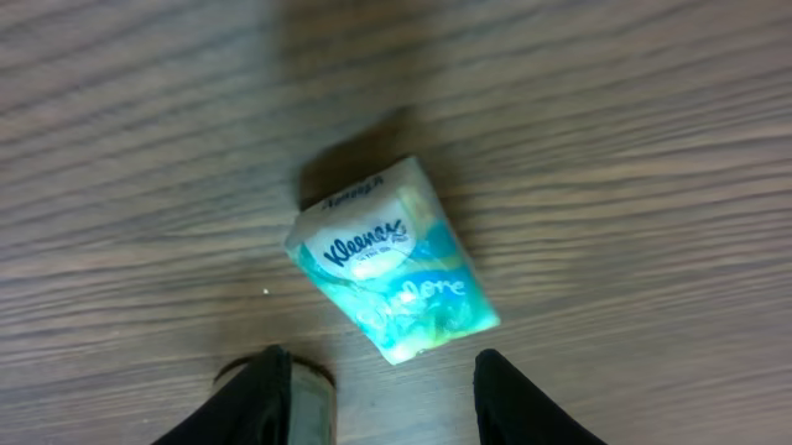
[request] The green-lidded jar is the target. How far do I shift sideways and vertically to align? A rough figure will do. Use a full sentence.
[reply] Before approaching the green-lidded jar, the arm must first move 1 in left and 4 in down.
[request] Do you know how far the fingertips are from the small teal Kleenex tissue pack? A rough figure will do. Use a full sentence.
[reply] The straight-line distance between the gripper tips and the small teal Kleenex tissue pack is 2 in.
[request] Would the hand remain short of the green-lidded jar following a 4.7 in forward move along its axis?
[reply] No
